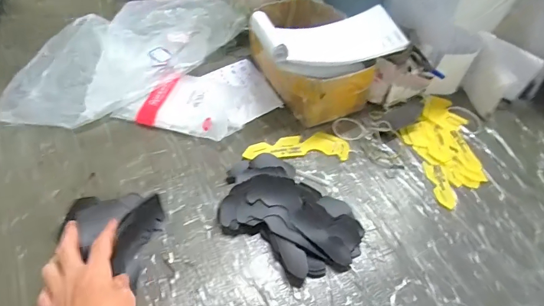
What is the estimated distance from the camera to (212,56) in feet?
2.133

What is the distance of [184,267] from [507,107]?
56.5cm

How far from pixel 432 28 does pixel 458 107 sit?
128 millimetres

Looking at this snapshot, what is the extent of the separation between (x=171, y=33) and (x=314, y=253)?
42.8 cm

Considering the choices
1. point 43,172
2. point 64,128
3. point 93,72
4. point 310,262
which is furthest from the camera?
point 93,72

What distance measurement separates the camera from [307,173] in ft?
1.783

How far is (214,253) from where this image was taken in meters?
0.464

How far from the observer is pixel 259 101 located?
2.055 feet

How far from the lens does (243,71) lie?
666 mm

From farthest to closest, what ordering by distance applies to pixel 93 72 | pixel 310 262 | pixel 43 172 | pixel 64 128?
1. pixel 93 72
2. pixel 64 128
3. pixel 43 172
4. pixel 310 262

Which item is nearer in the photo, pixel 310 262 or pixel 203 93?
pixel 310 262

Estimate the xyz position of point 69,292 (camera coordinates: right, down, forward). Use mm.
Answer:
(-183, 126, 367)

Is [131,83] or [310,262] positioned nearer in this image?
[310,262]

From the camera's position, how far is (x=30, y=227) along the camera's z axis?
457mm

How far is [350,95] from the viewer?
562mm

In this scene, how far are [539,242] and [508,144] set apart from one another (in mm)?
165

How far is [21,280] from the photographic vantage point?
1.385 feet

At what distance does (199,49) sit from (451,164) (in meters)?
0.417

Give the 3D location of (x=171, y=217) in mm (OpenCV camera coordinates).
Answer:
(-120, 78, 487)

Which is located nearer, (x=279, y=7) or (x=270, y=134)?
(x=270, y=134)

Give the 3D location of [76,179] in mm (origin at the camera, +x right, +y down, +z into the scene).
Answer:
(-244, 33, 504)

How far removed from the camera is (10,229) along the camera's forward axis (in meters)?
0.452

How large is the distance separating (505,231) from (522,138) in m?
0.174
